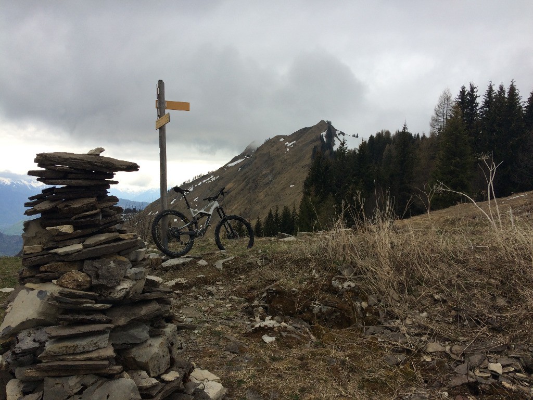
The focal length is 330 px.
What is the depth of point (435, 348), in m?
3.717
